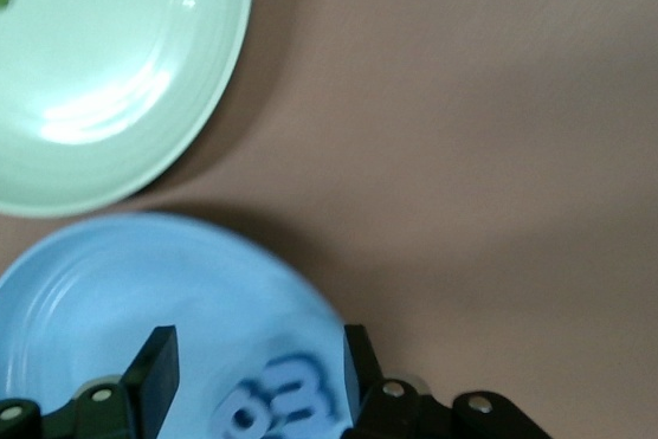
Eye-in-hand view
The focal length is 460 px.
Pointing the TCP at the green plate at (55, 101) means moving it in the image up.
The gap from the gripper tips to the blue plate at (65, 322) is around twelve centimetres.
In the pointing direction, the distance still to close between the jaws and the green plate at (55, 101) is six centimetres.
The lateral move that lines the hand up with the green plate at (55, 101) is ten centimetres left.
